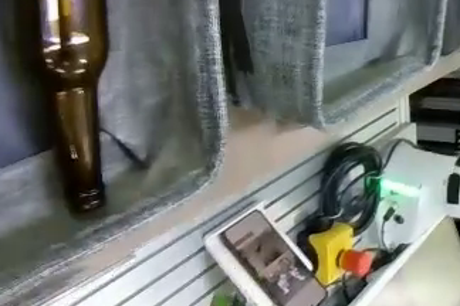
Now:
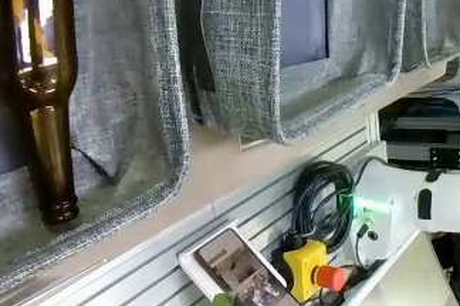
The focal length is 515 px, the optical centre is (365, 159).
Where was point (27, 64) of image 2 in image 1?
[55, 42]
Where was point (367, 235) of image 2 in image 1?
[392, 219]
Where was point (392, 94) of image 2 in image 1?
[429, 77]
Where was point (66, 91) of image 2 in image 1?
[96, 71]
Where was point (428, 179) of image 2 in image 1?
[457, 163]
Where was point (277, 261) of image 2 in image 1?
[303, 243]
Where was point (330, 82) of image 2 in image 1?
[367, 64]
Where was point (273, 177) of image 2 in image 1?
[302, 158]
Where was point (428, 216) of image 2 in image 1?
[456, 200]
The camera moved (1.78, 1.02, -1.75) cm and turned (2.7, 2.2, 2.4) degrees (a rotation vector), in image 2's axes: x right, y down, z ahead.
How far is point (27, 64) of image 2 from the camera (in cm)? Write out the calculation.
Same point in image 1: (55, 42)
Lens distortion: too large to triangulate
Estimated depth ≈ 23.7 cm
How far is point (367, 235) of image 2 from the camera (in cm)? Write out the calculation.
Same point in image 1: (392, 219)
Lens distortion: small
Without the rotation = (392, 219) rotated by (-2.7, -2.2, -2.4) degrees = (375, 243)
Shift in x = 375 − 367 = 8 px, too small to triangulate
Estimated depth ≈ 98.1 cm
